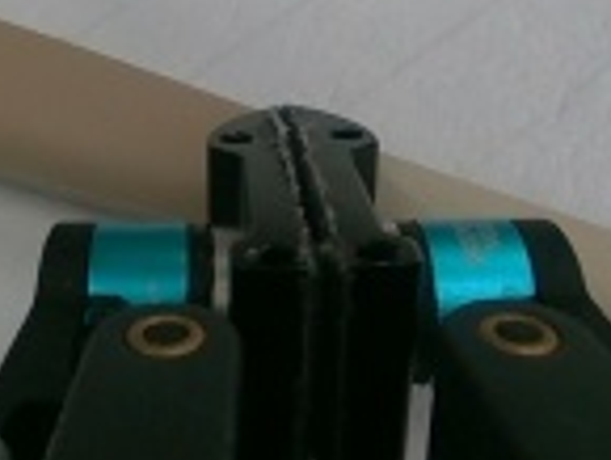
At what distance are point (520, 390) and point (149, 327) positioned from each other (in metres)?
0.028

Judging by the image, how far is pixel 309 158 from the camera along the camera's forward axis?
0.093 m

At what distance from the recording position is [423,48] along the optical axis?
13.8cm

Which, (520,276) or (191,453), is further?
(520,276)

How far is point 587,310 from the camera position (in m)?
0.083

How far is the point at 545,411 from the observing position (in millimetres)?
65

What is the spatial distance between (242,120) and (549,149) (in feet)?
0.159

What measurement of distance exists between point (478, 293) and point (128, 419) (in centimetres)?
3.5

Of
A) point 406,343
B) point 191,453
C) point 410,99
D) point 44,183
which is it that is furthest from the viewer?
point 410,99

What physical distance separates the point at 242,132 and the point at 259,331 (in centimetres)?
2.9

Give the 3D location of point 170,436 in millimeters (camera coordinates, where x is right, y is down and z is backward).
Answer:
(-9, 13, -60)

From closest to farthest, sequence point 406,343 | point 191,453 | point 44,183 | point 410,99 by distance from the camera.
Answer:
1. point 191,453
2. point 406,343
3. point 44,183
4. point 410,99

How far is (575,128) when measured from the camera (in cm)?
13.1

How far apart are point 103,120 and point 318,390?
0.152 feet

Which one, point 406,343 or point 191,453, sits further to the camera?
point 406,343

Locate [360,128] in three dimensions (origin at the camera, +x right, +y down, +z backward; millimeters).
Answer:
(6, -11, -100)

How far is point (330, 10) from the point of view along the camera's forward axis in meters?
0.143

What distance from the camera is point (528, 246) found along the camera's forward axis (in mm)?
86

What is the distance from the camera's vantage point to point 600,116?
132 mm

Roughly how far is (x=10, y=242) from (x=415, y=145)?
0.058m

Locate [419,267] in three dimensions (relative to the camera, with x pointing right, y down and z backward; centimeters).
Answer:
(0.9, 0.3, -7.7)

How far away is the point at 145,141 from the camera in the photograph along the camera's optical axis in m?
0.107
